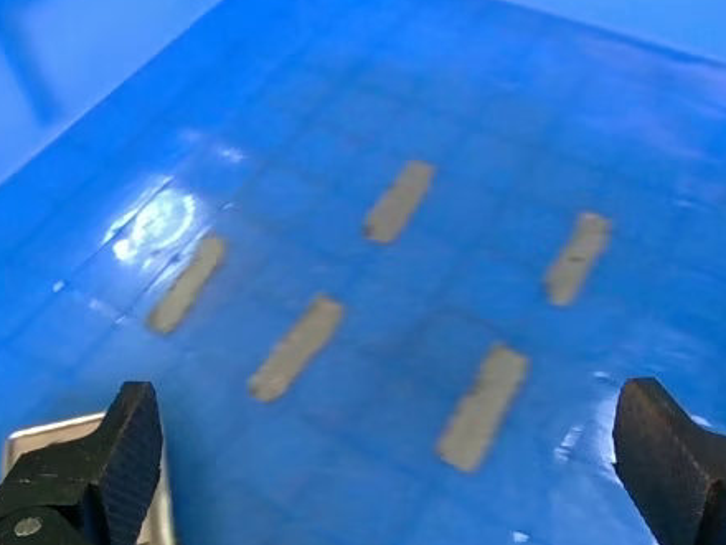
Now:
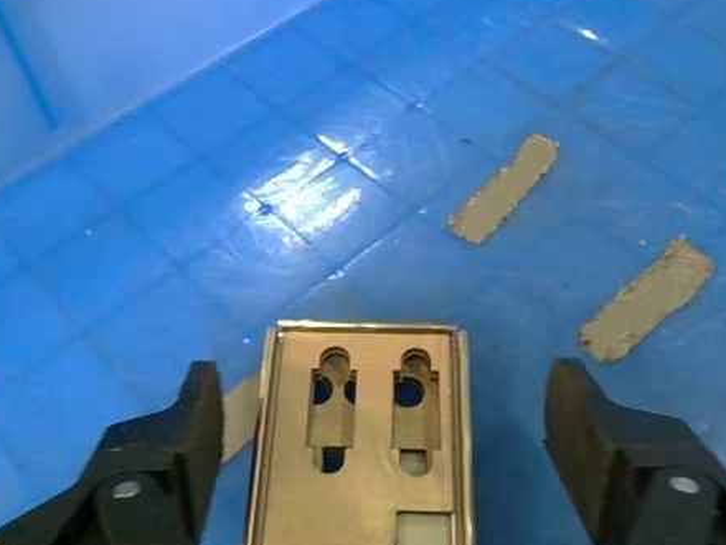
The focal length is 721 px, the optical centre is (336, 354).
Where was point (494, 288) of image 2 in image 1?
[187, 364]
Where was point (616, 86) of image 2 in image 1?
[268, 185]
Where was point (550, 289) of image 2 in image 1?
[228, 356]
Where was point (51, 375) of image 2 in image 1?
out of view
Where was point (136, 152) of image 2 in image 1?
out of view
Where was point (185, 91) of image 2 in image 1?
out of view
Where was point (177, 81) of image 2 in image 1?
out of view
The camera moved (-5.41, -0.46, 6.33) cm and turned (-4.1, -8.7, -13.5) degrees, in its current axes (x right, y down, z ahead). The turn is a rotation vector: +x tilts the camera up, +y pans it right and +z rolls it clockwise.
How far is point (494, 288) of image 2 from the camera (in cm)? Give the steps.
In image 1: (187, 364)
Lens distortion: small
With the camera's turn undone = (187, 364) rotated by (4.1, 8.7, 13.5) degrees = (305, 291)
Disparity in x = 305 - 494 = -189 px
Pixels from centre = 305 - 336 = -31 px
Depth = (focal length * move right - pixels from centre * move ahead) / disparity = (721 * (-5.41) - (-31) * 6.33) / (-189) = (-3900.61 - (-196.23)) / (-189) = -3704.38 / (-189) = 19.6 cm
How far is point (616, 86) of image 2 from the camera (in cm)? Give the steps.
In image 1: (268, 185)
Lens distortion: small
With the camera's turn undone = (268, 185) rotated by (4.1, 8.7, 13.5) degrees = (425, 131)
Disparity in x = 425 - 616 = -191 px
Pixels from centre = 425 - 336 = 89 px
Depth = (focal length * move right - pixels from centre * move ahead) / disparity = (721 * (-5.41) - 89 * 6.33) / (-191) = (-3900.61 - 563.37) / (-191) = -4463.98 / (-191) = 23.4 cm
